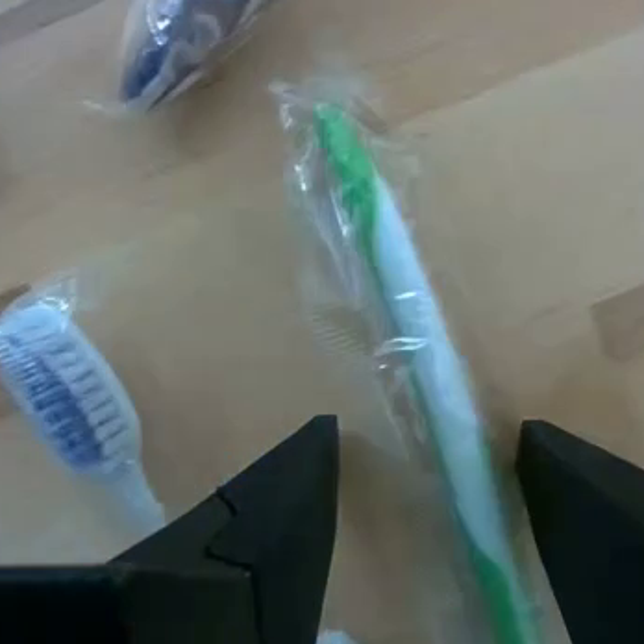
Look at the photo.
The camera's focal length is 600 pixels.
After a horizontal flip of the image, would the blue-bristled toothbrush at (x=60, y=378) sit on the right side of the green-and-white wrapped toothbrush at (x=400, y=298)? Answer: yes
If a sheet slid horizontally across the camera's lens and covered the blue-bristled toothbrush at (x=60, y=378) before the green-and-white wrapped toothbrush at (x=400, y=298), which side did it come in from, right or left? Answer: left
